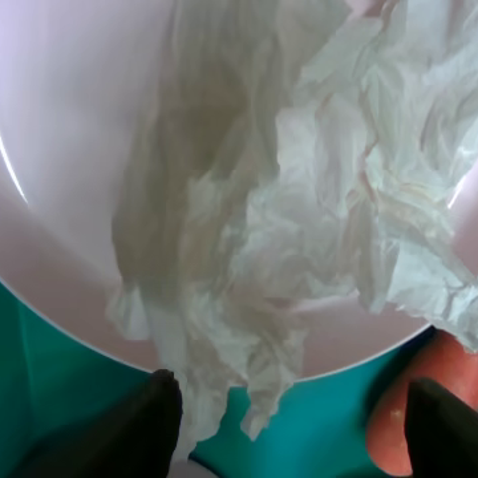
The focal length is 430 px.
For alignment with the round white plate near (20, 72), how should the TCP move across and up or down in its own frame? Measure in cm.
8.4 to the left and 6.1 up

For alignment with the white tissue, how should the TCP move across and up or down in its own frame? Measure in cm.
0.5 to the right and 4.2 up

how far till the fingertips are even with the round white plate
Measure in cm. Digits only.
7.0

